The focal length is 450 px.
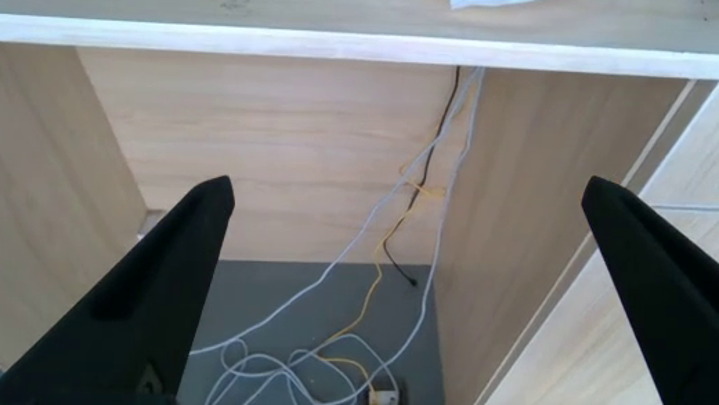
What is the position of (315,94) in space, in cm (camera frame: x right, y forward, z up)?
(-8.4, 93.7, 21.3)

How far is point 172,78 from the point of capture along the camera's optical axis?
0.922 m

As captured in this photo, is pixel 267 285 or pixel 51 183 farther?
pixel 267 285

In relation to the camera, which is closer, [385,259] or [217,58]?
[217,58]

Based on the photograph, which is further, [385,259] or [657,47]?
[385,259]

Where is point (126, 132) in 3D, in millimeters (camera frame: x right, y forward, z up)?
(-495, 1019, 149)

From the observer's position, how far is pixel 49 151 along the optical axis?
0.829 m

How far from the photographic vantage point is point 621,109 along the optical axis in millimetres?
424

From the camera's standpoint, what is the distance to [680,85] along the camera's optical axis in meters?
0.342

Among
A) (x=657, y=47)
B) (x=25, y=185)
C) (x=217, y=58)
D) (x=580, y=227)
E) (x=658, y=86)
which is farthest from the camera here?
(x=217, y=58)

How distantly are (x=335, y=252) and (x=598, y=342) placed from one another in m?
0.797

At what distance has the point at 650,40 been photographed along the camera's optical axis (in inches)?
12.10

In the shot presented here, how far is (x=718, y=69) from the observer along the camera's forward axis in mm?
305

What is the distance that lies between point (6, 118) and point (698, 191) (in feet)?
2.982

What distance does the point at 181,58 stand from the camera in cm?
90.0

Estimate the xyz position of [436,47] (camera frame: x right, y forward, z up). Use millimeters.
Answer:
(50, 299, 99)

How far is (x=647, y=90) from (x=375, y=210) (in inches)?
32.46

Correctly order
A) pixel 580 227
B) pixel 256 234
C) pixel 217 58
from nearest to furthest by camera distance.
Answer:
1. pixel 580 227
2. pixel 217 58
3. pixel 256 234

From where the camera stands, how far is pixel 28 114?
2.551ft

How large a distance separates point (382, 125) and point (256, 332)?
63.2 cm

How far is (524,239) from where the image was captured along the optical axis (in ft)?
2.094

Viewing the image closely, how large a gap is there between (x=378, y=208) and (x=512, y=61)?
2.860 ft

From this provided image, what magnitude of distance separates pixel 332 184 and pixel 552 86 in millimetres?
620
